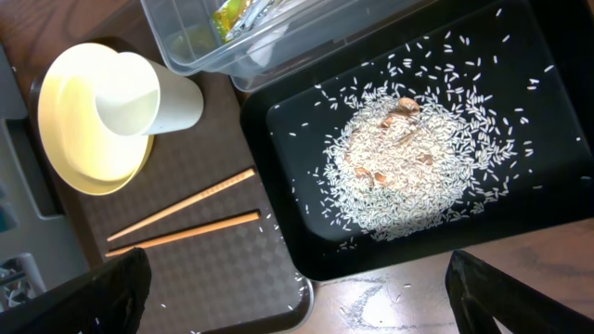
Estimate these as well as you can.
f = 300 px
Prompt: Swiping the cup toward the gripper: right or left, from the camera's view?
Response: right

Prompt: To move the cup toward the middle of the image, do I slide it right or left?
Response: right

